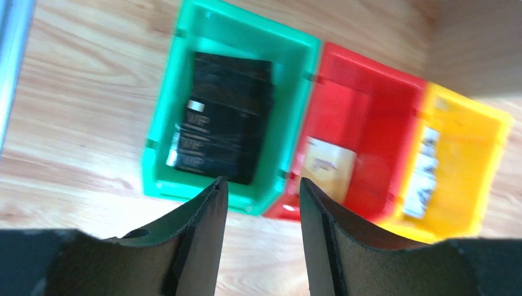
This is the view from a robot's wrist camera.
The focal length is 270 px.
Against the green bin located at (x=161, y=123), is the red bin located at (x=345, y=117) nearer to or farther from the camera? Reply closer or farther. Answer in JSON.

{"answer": "farther"}

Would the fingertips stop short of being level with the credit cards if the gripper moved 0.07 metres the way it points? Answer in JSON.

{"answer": true}

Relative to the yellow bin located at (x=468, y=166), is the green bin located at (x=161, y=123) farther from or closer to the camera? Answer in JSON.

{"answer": "closer"}

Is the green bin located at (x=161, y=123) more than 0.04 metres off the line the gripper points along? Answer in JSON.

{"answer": true}

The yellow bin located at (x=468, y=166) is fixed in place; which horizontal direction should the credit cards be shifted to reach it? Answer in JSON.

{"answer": "right"}

